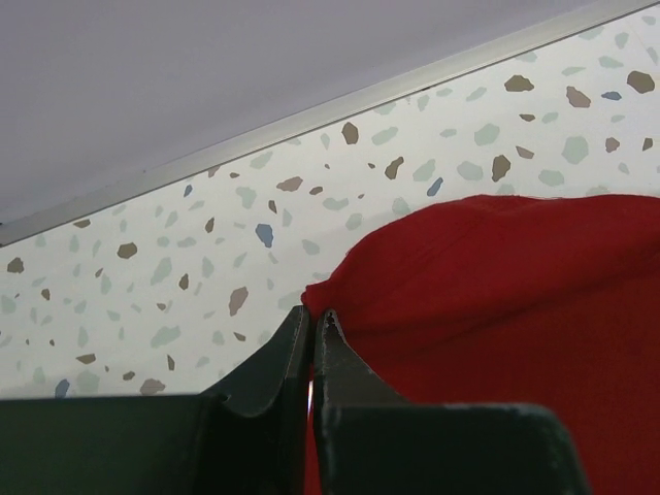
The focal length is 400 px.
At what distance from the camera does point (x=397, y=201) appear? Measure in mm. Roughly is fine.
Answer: I'd say 289 millimeters.
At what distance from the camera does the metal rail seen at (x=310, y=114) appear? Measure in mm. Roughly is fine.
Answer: I'd say 329 millimeters.
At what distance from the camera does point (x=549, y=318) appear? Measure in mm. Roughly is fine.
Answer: I'd say 237 millimeters.
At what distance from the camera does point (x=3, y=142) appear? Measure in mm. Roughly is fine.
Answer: I'd say 304 millimeters.
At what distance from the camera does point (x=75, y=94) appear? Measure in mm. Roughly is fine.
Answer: I'd say 280 millimeters.
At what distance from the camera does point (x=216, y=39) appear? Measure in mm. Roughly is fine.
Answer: I'd say 268 millimeters.
